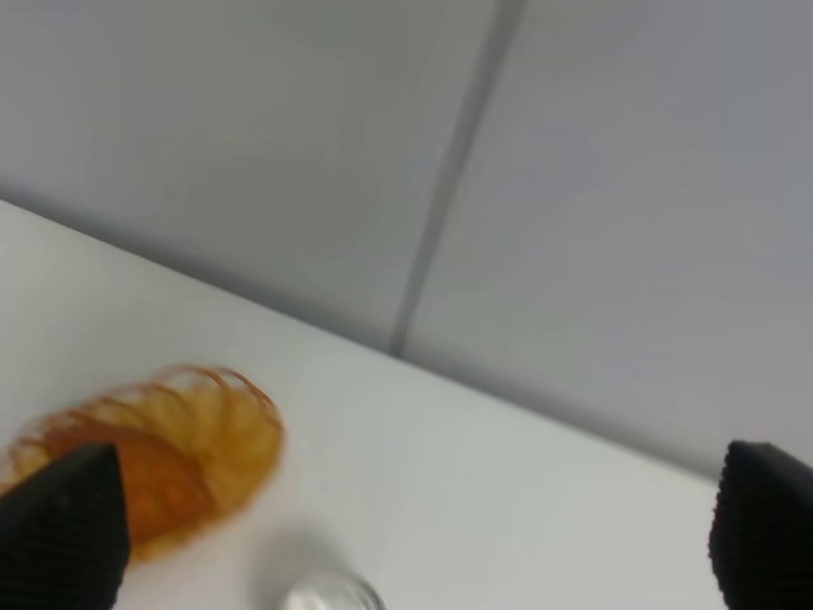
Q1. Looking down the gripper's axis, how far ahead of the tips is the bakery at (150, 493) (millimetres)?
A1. 312 mm.

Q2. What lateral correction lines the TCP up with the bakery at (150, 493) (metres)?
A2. Left 0.156 m.

